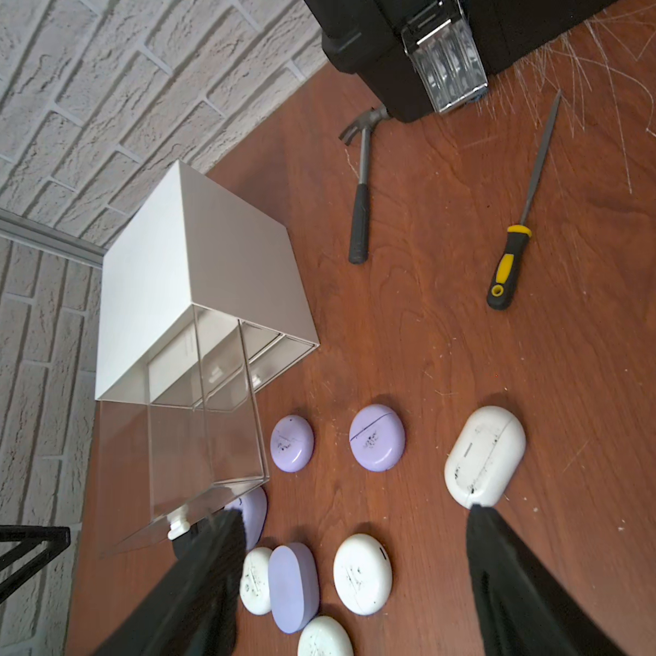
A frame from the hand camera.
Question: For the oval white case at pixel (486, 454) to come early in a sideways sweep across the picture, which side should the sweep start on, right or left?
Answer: right

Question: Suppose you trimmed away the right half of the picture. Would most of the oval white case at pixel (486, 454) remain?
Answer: no

